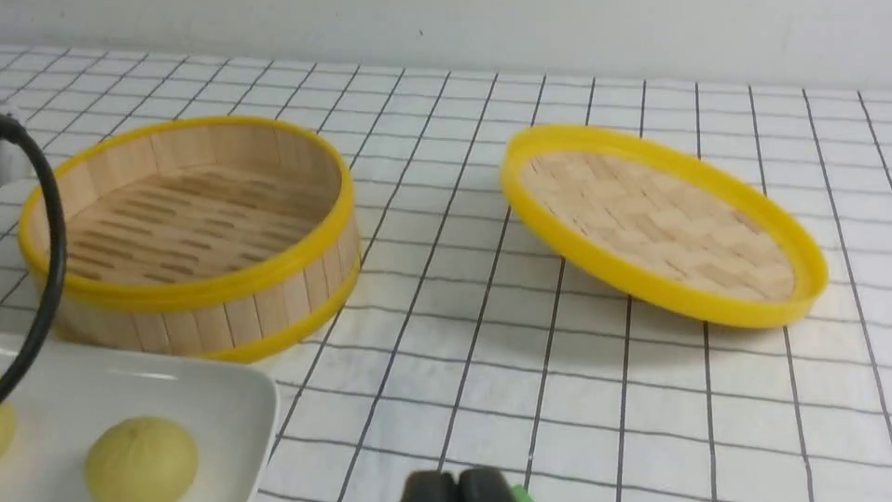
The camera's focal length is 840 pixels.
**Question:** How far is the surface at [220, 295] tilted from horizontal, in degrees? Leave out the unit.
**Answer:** 85

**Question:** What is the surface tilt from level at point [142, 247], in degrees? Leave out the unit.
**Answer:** 11

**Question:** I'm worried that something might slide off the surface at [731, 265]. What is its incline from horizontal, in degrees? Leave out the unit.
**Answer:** 16

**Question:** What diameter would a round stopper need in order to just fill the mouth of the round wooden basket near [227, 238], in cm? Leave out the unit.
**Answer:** 20.7

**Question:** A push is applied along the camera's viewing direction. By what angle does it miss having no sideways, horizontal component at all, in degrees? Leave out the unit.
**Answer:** 55

